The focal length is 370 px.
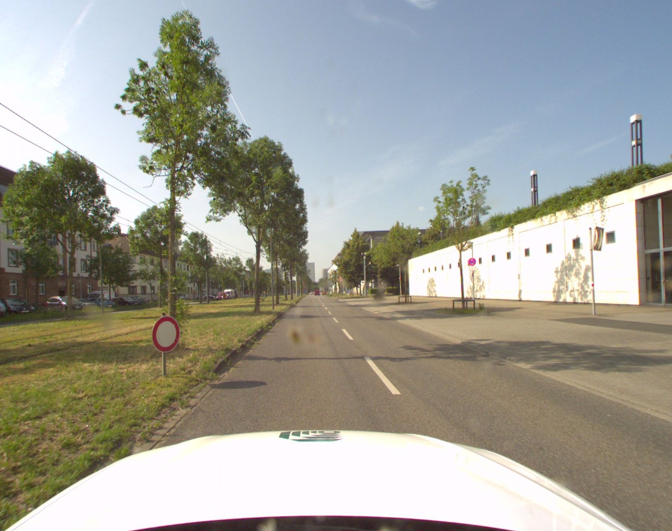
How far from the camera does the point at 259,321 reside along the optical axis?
15428 millimetres

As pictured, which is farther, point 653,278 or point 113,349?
point 653,278

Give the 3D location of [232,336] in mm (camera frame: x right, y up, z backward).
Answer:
(-2973, -2013, -10312)

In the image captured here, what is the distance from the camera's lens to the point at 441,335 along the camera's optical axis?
12.4 meters

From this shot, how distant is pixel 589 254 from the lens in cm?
2166

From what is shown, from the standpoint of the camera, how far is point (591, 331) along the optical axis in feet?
37.5

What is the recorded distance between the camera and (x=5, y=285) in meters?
39.5

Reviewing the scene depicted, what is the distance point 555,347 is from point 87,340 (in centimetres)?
1264

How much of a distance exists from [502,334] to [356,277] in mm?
53022

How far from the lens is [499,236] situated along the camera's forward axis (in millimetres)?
31165

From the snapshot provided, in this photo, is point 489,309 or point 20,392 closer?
point 20,392

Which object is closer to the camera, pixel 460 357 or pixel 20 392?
pixel 20 392

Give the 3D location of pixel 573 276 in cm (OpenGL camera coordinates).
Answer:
(1355, -69, -2278)

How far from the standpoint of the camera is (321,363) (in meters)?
7.56

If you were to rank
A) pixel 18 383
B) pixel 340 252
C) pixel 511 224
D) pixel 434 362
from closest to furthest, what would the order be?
1. pixel 18 383
2. pixel 434 362
3. pixel 511 224
4. pixel 340 252

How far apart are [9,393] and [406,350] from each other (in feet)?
25.5

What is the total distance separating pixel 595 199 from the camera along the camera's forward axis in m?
21.1

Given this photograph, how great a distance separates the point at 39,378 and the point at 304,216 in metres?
19.0

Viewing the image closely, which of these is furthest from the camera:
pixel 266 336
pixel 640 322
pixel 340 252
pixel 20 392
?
pixel 340 252

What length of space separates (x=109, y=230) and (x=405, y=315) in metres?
19.3

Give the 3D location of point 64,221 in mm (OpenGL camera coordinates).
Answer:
(-17373, 2765, -22652)

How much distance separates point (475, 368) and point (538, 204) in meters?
23.1

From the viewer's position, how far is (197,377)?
234 inches
